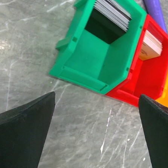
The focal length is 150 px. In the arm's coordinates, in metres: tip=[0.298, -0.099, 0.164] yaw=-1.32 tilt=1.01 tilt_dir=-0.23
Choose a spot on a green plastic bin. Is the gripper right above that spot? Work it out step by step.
Green plastic bin: at (83, 51)
Spot straight below the gripper: (50, 85)
Offset right in the image ≈ 0.066 m
Offset up in the image ≈ 0.069 m
Image right, in the arm's axes = (cos(yaw), sin(yaw)) = (cos(-1.32), sin(-1.32)) = (0.248, -0.969)
Image up, in the arm's axes = (-sin(yaw), cos(yaw)) = (0.969, 0.248)
Move = offset right × image right + offset up × image up = 0.066 × (0.248, -0.969) + 0.069 × (0.969, 0.248) = (0.083, -0.047) m
Target = tip + move = (0.298, -0.099) + (0.083, -0.047) = (0.381, -0.146) m
Length of the move = √(0.083² + (-0.047)²) = 0.095 m
Lined up (within 0.02 m)? 0.095 ≥ 0.02, so no
